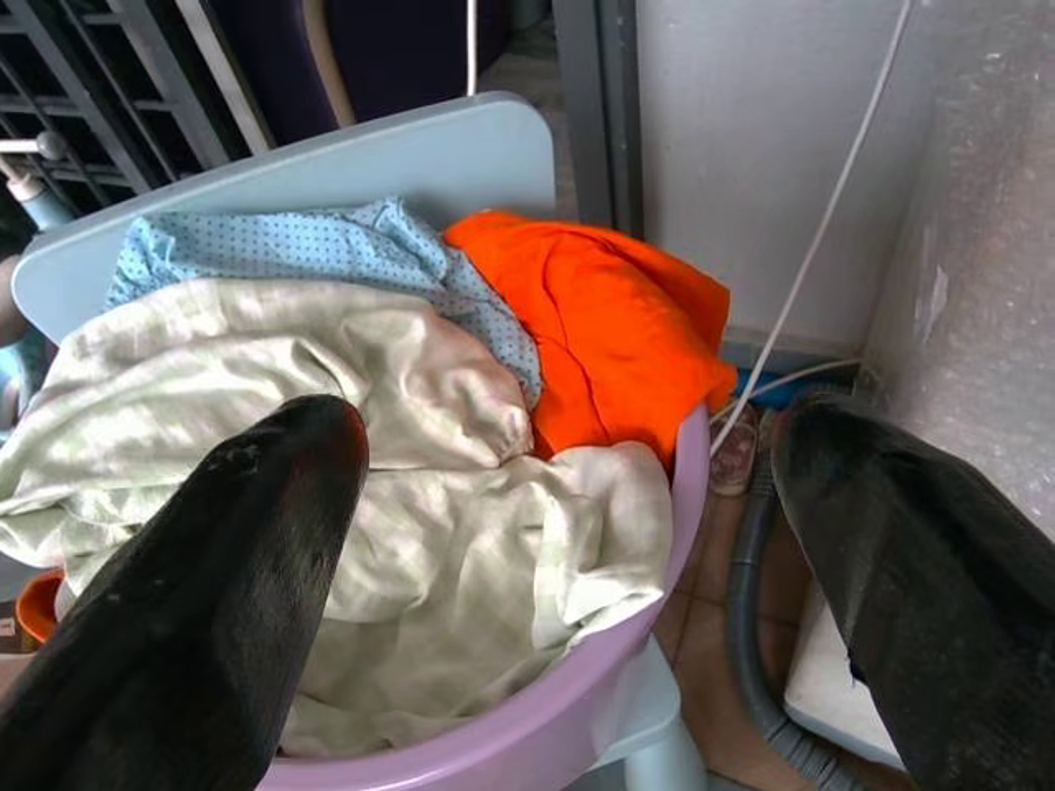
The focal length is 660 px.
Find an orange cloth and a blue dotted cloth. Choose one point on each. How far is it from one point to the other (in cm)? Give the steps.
Orange cloth: at (623, 322), depth: about 35.6 cm
Blue dotted cloth: at (375, 246), depth: about 40.8 cm
Difference across the image: about 15.7 cm
Depth difference = 40.8 - 35.6 = 5.2 cm
Total distance = sqrt(difference across the image^2 + depth difference^2) = sqrt(15.7^2 + 5.2^2) = 16.5 cm
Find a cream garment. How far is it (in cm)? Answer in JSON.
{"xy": [488, 556], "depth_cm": 32.1}
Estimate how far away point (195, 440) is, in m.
0.30
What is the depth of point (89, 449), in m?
0.31
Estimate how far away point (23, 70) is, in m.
1.09
